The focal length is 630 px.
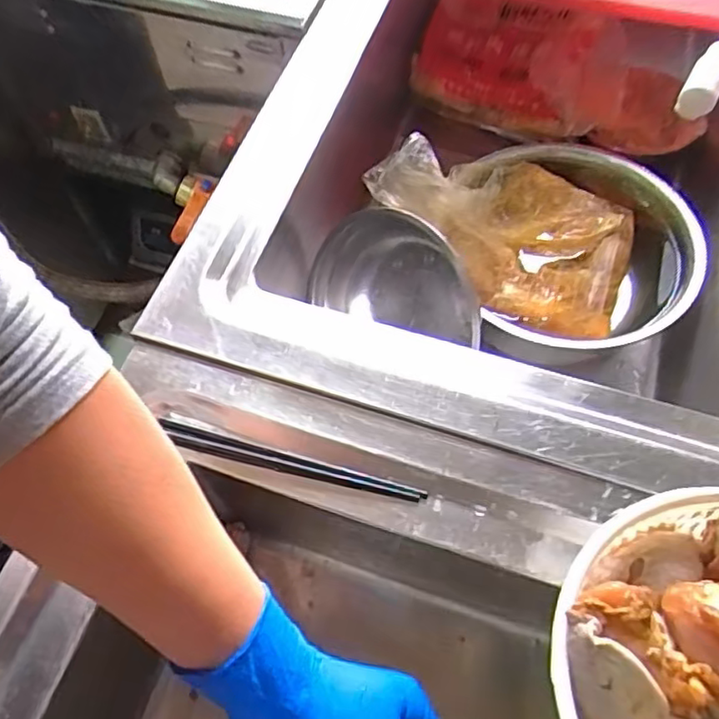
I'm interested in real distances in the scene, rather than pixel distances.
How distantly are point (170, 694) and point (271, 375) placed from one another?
311 mm

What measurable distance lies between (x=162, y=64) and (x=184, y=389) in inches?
23.46

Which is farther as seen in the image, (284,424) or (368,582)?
(368,582)

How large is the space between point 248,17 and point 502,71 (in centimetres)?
41.9

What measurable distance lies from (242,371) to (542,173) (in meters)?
0.499

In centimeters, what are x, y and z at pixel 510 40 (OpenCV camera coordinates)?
(23.6, -50.1, 99.3)

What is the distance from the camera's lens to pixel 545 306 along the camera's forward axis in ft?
2.281

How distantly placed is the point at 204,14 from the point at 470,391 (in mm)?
548

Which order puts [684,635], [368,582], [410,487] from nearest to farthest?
1. [684,635]
2. [410,487]
3. [368,582]

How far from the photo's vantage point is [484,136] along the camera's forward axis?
0.977 metres

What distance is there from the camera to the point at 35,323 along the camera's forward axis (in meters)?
0.260

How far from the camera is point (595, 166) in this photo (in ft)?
2.535

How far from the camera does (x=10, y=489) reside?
267 millimetres

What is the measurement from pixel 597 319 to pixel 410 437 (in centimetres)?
34.5

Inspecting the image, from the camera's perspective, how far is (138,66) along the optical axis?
2.865 ft

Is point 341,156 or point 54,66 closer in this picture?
point 54,66

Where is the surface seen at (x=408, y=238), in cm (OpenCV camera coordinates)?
(5.2, -12.9, 67.7)

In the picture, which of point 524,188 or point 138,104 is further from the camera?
point 138,104

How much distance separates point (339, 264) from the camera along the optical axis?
0.744 m

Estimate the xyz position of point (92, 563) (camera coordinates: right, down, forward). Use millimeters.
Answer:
(-121, 93, 287)

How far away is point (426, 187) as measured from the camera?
0.698m

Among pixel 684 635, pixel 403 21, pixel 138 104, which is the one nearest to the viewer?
pixel 684 635

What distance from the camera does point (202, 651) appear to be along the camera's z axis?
305 millimetres
